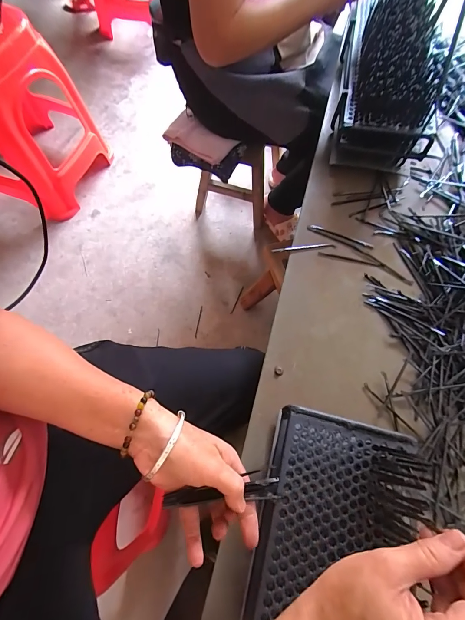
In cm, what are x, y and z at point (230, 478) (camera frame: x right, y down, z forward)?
(-0.2, 14.8, 27.2)

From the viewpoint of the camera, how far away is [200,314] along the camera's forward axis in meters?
1.020

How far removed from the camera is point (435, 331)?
1.473 feet

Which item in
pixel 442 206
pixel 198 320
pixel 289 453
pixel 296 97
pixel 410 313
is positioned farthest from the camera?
pixel 198 320

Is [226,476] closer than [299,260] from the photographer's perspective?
Yes

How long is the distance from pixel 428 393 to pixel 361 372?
0.090 m

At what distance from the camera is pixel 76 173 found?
115.0 centimetres

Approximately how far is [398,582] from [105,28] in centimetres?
262.8

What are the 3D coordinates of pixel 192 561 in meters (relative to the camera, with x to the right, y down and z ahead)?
(-0.034, 0.217, 0.269)

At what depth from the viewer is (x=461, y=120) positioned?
616 mm

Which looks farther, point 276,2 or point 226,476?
point 276,2

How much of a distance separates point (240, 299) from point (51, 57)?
95.2 cm

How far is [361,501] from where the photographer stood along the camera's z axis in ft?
1.054

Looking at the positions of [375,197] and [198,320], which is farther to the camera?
[198,320]

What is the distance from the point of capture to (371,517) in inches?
12.51

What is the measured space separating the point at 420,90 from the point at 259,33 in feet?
1.001

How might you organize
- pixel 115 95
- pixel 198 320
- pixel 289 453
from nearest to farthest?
pixel 289 453
pixel 198 320
pixel 115 95

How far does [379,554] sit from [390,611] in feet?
0.101

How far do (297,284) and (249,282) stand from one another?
0.594m

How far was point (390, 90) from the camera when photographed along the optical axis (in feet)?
1.509

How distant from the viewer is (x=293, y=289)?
0.492 m

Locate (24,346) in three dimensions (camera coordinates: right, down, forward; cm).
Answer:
(-20.1, 3.5, 29.9)

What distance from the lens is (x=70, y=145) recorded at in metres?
1.306
